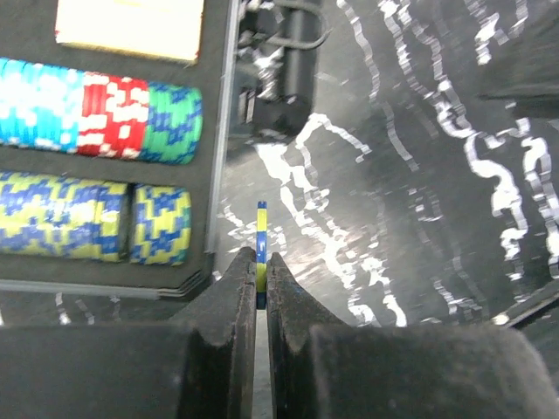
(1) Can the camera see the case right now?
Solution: Yes.
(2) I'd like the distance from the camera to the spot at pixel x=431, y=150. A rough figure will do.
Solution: Looks like 281 mm.
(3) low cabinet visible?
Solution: No.
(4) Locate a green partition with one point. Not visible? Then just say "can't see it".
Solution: can't see it
